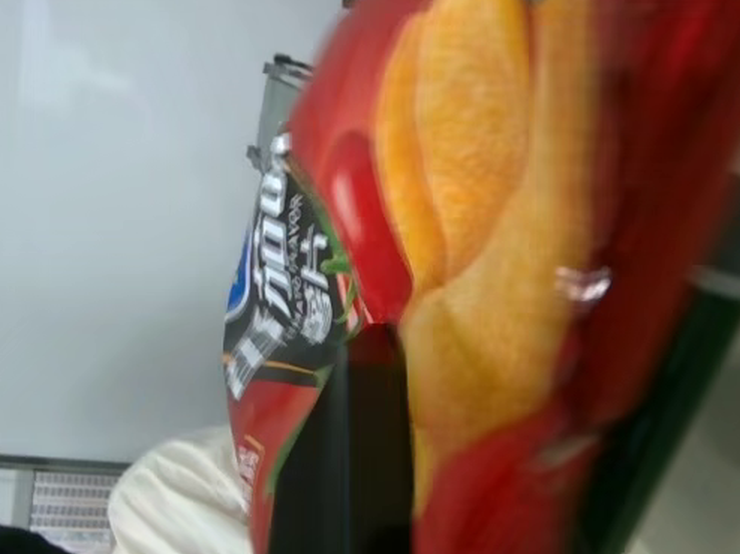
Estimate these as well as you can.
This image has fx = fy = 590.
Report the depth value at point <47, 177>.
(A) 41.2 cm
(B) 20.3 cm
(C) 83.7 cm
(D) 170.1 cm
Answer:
C
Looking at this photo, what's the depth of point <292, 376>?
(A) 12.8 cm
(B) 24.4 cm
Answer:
A
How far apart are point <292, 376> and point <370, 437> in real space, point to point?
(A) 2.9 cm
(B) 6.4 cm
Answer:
B
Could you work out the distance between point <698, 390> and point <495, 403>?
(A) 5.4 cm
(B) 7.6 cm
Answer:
A
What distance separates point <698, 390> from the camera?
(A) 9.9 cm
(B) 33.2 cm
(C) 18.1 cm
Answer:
A
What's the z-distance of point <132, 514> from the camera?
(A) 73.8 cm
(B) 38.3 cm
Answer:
A
